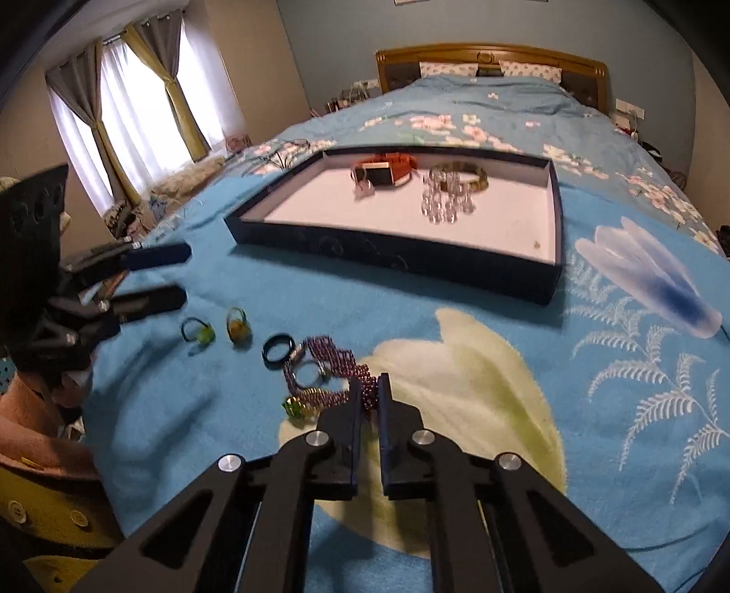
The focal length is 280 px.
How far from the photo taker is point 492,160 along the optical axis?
0.246 metres

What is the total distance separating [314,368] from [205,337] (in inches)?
3.72

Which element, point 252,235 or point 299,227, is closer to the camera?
point 299,227

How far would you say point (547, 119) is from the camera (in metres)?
0.752

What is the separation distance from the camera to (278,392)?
14.6 cm

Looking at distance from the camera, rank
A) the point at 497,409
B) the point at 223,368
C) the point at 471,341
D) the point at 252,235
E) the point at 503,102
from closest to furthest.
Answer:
the point at 497,409 → the point at 471,341 → the point at 223,368 → the point at 252,235 → the point at 503,102

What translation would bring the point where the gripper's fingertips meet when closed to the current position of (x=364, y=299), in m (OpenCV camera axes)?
(-0.002, -0.047, 0.048)

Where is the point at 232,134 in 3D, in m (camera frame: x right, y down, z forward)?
(-1.271, -1.724, 2.030)

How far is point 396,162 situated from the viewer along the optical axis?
0.976ft

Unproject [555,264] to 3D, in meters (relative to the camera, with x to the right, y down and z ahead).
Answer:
(0.099, -0.027, 0.121)

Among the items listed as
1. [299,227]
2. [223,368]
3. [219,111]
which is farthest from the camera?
[219,111]

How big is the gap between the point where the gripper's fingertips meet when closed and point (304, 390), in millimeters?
36

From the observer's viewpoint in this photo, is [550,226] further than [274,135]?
No

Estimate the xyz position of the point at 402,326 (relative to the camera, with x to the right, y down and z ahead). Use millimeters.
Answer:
(20, 6, 158)

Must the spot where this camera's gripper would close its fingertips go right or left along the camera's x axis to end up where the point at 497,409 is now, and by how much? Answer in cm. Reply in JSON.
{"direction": "right", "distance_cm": 5.9}

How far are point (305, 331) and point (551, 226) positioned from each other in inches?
7.90

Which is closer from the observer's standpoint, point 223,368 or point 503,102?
point 223,368

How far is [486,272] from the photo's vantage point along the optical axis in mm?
150

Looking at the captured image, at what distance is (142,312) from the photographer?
0.372 ft

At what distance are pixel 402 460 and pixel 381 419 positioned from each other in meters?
0.020

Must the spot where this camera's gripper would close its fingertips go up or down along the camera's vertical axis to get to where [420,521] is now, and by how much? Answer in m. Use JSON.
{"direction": "down", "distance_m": 0.047}

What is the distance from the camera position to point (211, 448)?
0.421ft

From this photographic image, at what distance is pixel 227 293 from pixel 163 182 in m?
2.333

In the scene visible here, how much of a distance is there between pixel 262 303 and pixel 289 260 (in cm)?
4.8

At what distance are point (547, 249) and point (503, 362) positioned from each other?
0.107 metres

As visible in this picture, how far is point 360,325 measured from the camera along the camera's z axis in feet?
0.541

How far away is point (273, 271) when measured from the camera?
0.727 feet
